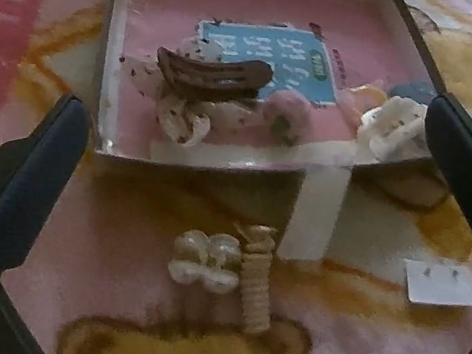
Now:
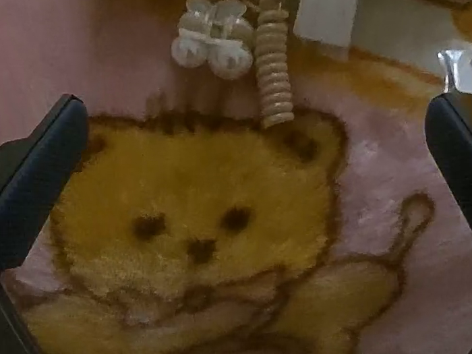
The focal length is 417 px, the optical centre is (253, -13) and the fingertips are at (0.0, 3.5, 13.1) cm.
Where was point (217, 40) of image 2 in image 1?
[211, 268]
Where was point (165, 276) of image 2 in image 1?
out of view
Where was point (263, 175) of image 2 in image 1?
out of view
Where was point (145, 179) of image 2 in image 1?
out of view
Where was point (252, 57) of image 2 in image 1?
[239, 279]
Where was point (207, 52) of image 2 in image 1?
[200, 274]
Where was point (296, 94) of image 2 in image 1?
[273, 306]
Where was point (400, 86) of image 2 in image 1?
[362, 295]
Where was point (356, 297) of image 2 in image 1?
out of view
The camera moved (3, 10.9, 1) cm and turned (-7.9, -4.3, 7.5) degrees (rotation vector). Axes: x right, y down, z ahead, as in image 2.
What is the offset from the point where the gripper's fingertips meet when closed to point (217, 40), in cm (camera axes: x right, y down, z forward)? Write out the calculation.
In image 1: (211, 268)
Lens distortion: too large to triangulate
Depth: about 21.3 cm
Right of the camera = (x - centre x) * depth / focal length = (217 - 253) * 21.3 / 417 = -1.8 cm
Down from the camera = (y - centre y) * depth / focal length = (40 - (-13)) * 21.3 / 417 = 2.7 cm
From the fingertips = (right, down, depth) - fingertips = (-1.8, 2.7, 21.3) - (0.0, 3.5, 13.1) = (-1.8, -0.8, 8.2) cm
Between the fingers? no
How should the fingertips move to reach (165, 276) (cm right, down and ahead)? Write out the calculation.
In image 1: out of view, so can't triangulate
Depth: about 14.5 cm
Right of the camera: about -3.8 cm
Down from the camera: about 12.5 cm
From the fingertips = (right, down, depth) - fingertips = (-3.8, 12.5, 14.5) - (0.0, 3.5, 13.1) = (-3.8, 9.0, 1.4) cm
Between the fingers? no
